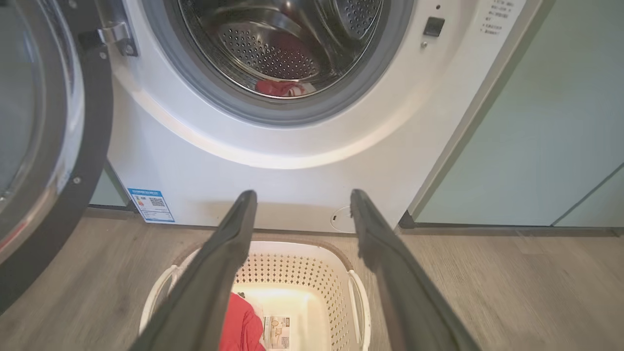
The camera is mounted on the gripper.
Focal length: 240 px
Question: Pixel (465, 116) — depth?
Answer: ~39.4 centimetres

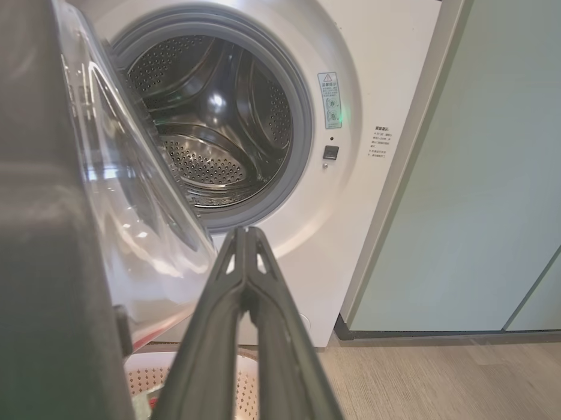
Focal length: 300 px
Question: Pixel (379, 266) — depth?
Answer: ~59.3 centimetres

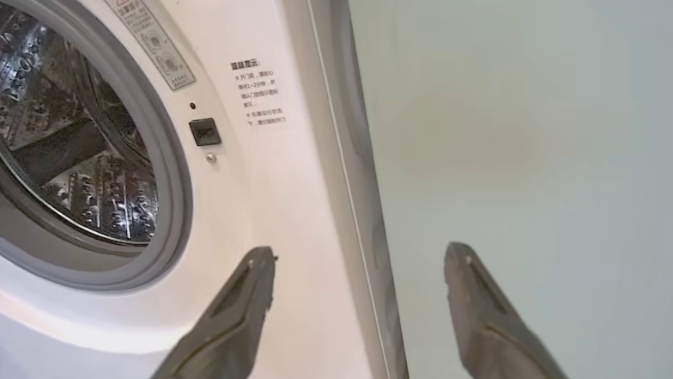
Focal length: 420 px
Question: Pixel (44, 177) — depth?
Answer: ~57.8 centimetres

